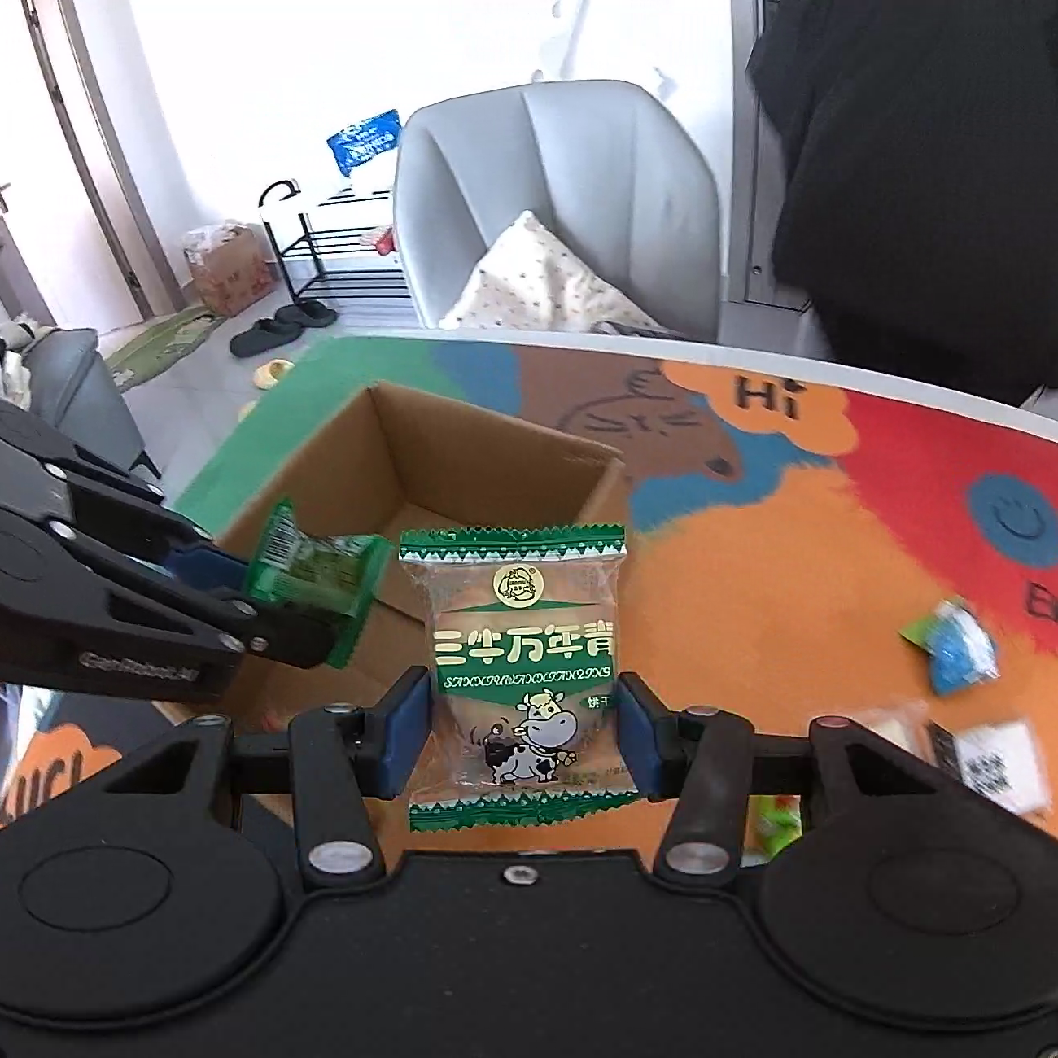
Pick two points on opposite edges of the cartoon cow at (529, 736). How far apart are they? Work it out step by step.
Real span ≈ 2.0 cm
Endpoints: (486, 738), (575, 734)
Span in pixels = sqrt((575 - 486)^2 + (738 - 734)^2) = 89 px
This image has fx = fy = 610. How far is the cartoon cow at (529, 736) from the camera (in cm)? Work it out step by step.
Depth = focal length * real span / span in pixels = 610 * 2.0 / 89 = 13.7 cm
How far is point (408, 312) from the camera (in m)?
2.082
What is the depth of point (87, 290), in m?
2.367
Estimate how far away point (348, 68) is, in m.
1.557
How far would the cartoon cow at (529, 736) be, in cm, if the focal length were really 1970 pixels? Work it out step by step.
Depth = focal length * real span / span in pixels = 1970 * 2.0 / 89 = 44.3 cm
